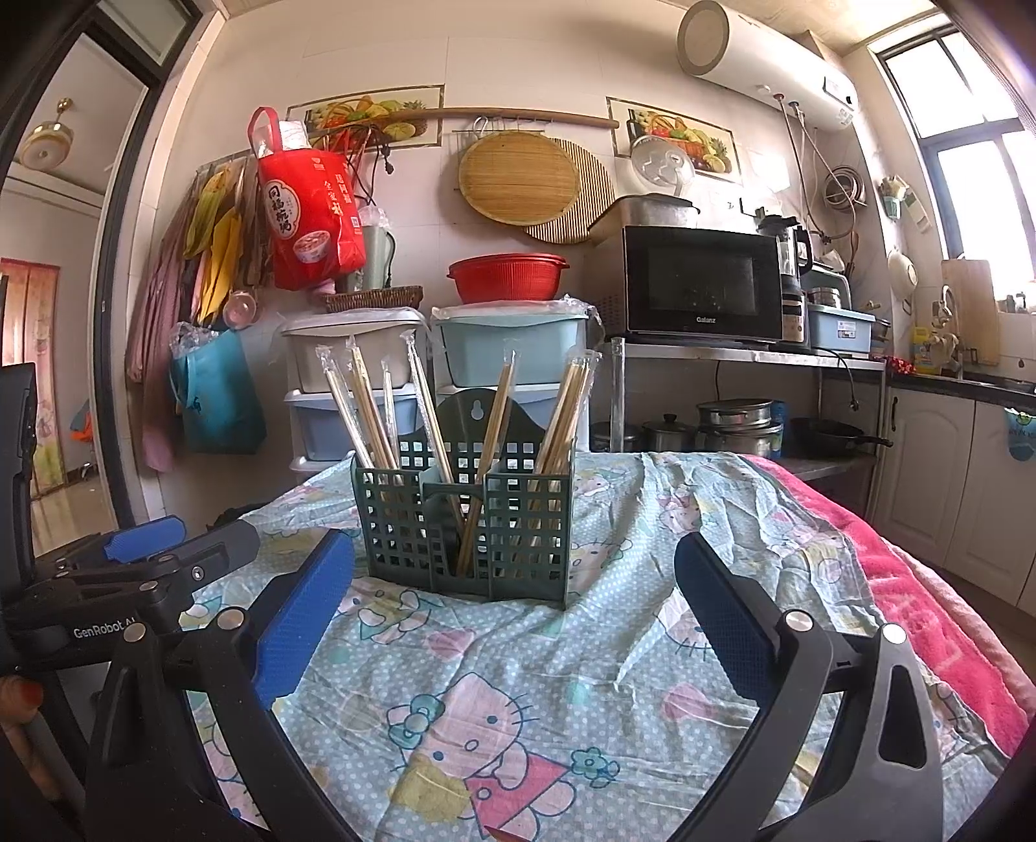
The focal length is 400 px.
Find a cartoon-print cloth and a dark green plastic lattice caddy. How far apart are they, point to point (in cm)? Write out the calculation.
Cartoon-print cloth: pixel (440, 717), depth: about 17.3 cm
Dark green plastic lattice caddy: pixel (408, 521), depth: about 30.1 cm
Gap in the image plane: about 9.6 cm
Depth gap = 30.1 - 17.3 = 12.8 cm
Straight-line distance = sqrt(gap in the image plane^2 + depth gap^2) = sqrt(9.6^2 + 12.8^2) = 16.0 cm
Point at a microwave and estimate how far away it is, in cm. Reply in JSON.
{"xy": [656, 285], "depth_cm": 82.4}
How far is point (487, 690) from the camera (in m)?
0.20
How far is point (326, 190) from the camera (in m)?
0.82
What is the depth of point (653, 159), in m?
1.11
